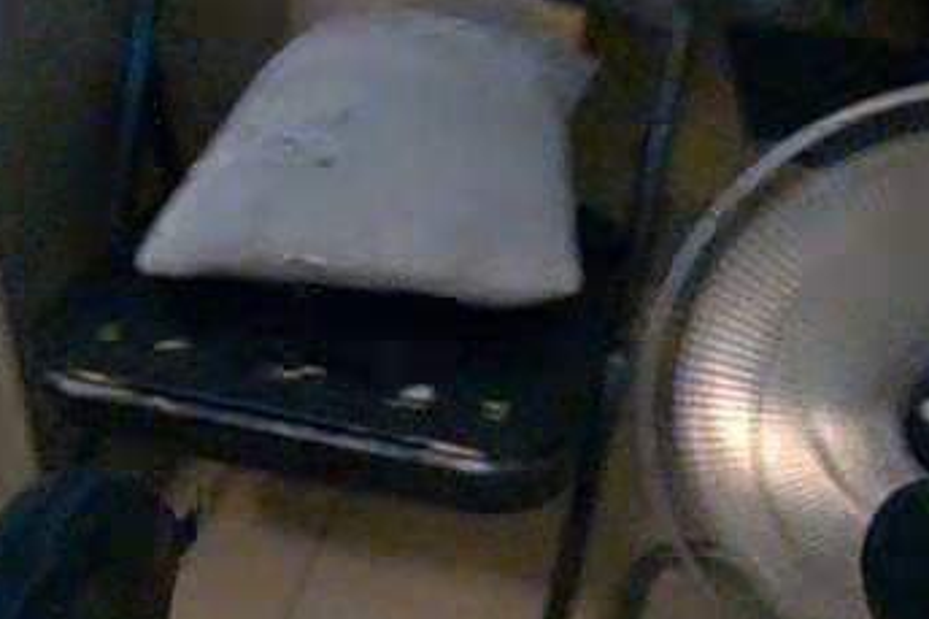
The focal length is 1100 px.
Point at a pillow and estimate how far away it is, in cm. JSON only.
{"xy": [392, 158], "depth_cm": 71.5}
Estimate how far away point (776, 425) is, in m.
0.775
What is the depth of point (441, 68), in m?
0.783
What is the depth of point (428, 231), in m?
0.689
